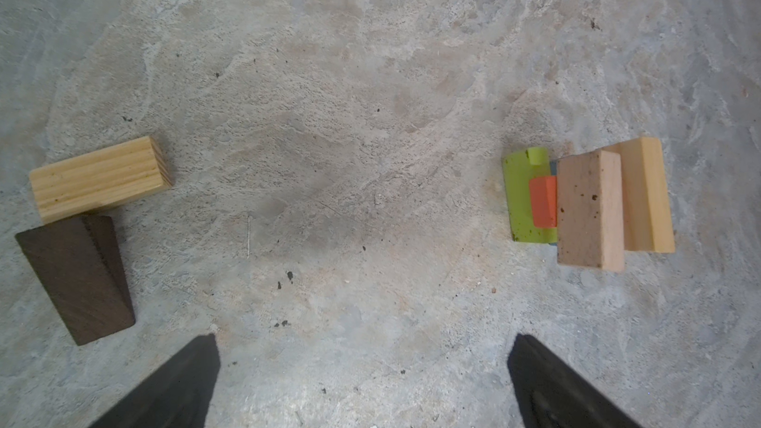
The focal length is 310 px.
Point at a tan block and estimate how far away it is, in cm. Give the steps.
Position in the image: (98, 179)
Endpoints: (91, 152), (107, 207)
Size in the image = sqrt((107 - 91)^2 + (207 - 152)^2) = 57 px
True size ≈ 3.0 cm
Depth = focal length * true size / size in the image = 310 * 3.0 / 57 = 16.3 cm
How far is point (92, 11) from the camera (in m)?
0.198
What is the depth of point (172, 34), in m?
0.206
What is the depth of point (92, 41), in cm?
19.6
